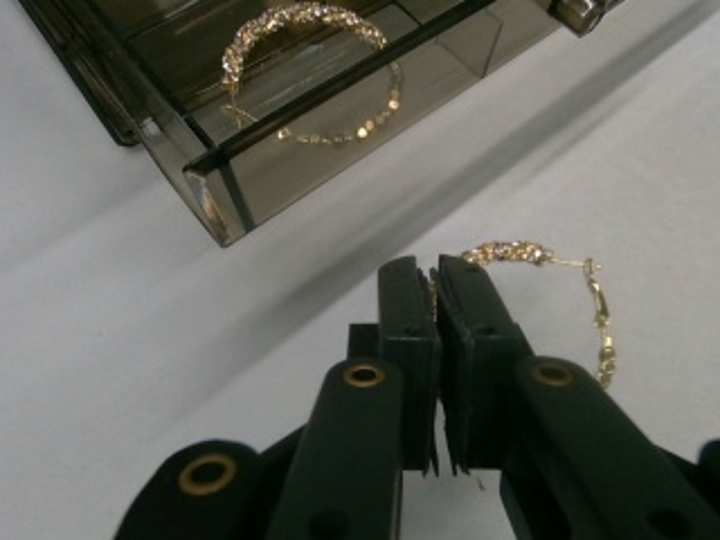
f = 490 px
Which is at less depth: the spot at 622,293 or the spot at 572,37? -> spot at 622,293
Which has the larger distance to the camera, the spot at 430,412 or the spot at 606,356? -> spot at 606,356
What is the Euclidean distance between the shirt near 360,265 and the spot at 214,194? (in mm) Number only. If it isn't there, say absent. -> absent
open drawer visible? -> yes
